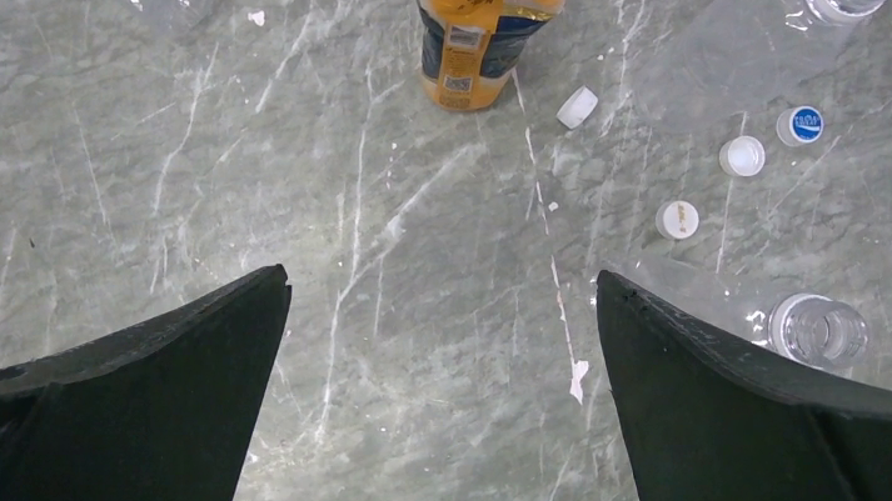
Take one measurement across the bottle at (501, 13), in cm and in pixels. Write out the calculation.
Actual size: about 6.4 cm
Opposite edges: (420, 13), (558, 13)
Size in pixels = 558 - 420 = 138 px
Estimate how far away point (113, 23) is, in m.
0.384
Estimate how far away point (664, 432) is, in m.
0.099
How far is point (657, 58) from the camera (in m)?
0.371
